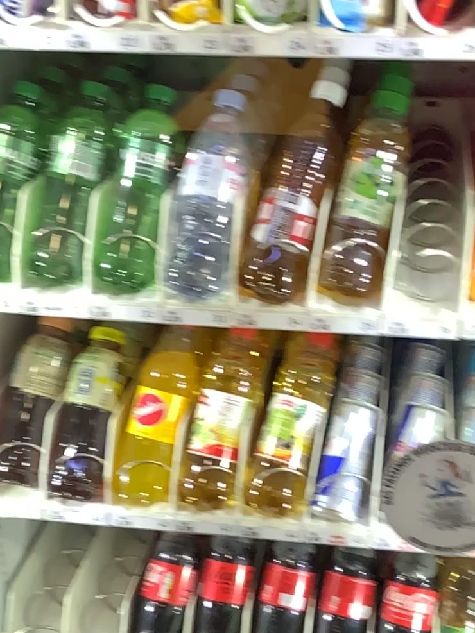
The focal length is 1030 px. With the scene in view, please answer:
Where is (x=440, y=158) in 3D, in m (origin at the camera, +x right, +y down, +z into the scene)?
(0.30, -0.23, 1.51)

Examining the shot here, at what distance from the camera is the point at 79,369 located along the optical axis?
1.27 meters

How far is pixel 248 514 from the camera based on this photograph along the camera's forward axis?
1.21 metres

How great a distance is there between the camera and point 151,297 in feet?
3.69

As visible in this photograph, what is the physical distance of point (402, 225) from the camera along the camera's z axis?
1318 mm

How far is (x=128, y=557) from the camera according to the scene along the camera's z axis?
4.73ft

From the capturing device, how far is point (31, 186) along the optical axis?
1138mm

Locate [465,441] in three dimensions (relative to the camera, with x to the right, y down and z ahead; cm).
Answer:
(24, 13, 108)

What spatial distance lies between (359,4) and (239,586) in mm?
735

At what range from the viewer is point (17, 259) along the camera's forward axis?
115 cm

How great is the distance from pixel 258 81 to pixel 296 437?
514mm

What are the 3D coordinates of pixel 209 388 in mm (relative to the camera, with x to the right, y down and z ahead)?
(-33, 88, 1236)

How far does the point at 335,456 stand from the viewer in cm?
119

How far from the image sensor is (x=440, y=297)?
3.71 feet
